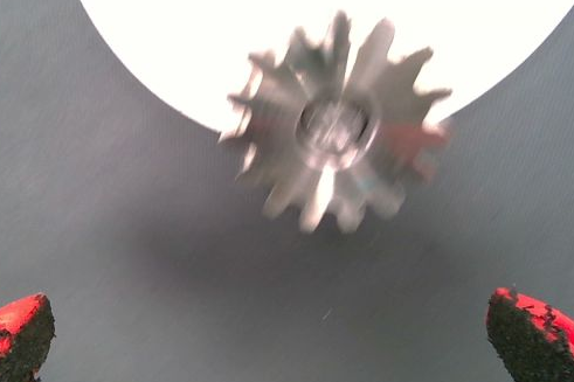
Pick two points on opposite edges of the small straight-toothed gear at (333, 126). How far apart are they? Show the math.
True size ≈ 4.3 cm
Edges: (241, 172), (413, 88)
Apparent size = sqrt((413 - 241)^2 + (172 - 88)^2) = 191 px
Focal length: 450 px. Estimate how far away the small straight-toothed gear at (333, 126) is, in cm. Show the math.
Depth = focal length * true size / apparent size = 450 * 4.3 / 191 = 10.1 cm
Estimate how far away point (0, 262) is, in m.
0.167
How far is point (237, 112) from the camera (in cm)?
11.1
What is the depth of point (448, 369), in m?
0.171
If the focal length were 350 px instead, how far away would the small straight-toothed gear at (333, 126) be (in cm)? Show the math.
Depth = focal length * true size / apparent size = 350 * 4.3 / 191 = 7.9 cm
